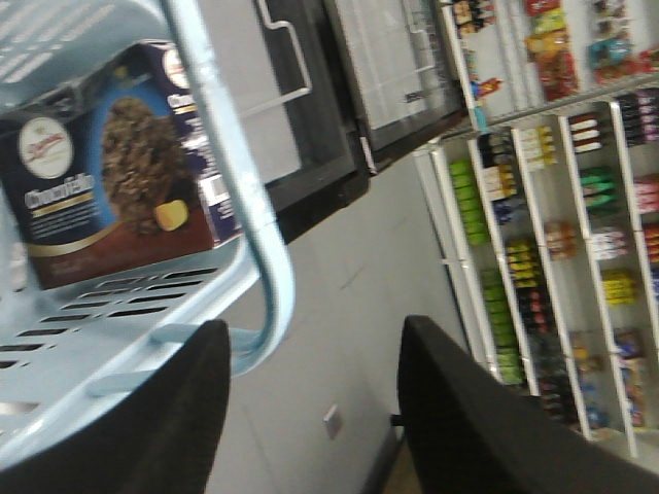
Looking at this photo, would you say the cookies at (113,175) is nearer to the camera than the light blue basket at (103,340)?
Answer: no
Tell me: the point at (38,104) or the point at (273,388), which is nearer the camera?
Answer: The point at (38,104) is closer to the camera.
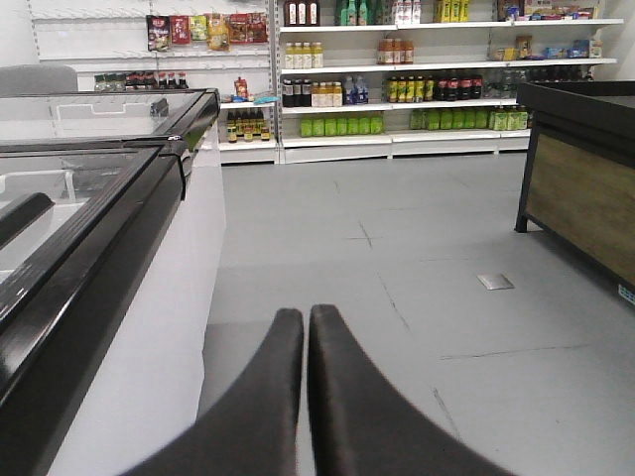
Looking at this photo, would you say the point at (400,46) is nearer to the camera than the white freezer at (99,197)?
Answer: no
Tell me: the point at (600,133) or the point at (557,270), which is nearer the camera?
Answer: The point at (600,133) is closer to the camera.
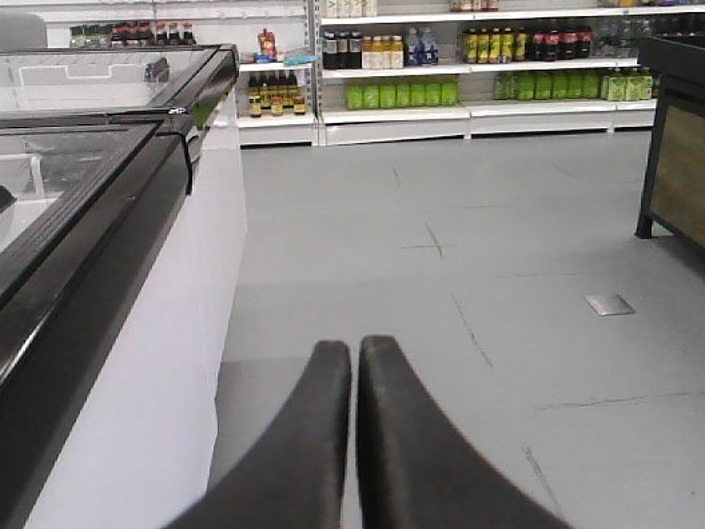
Looking at this photo, would you say the point at (633,271) is nearer to the camera than the white freezer at (171,393)?
Answer: no
Tell me: the point at (215,182) or the point at (250,12), which is nearer the camera?
Answer: The point at (215,182) is closer to the camera.
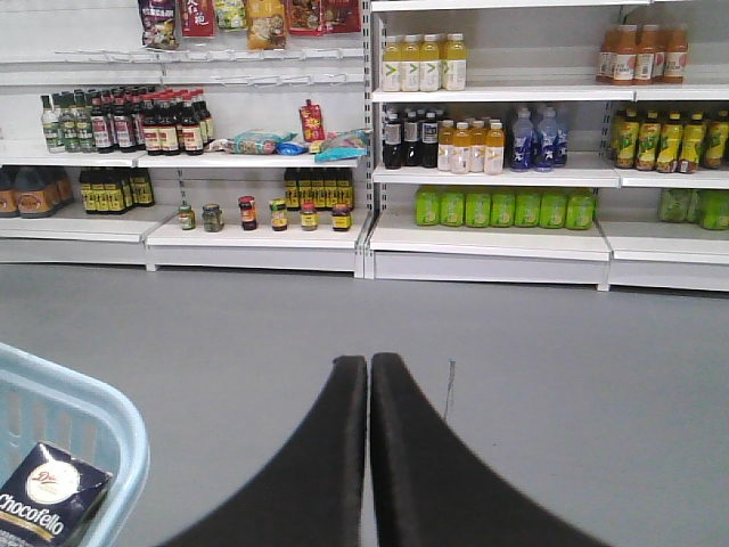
Looking at this photo, would you say the cookies at (44,504) is nearer to the camera than the basket at (79,416)?
Answer: yes
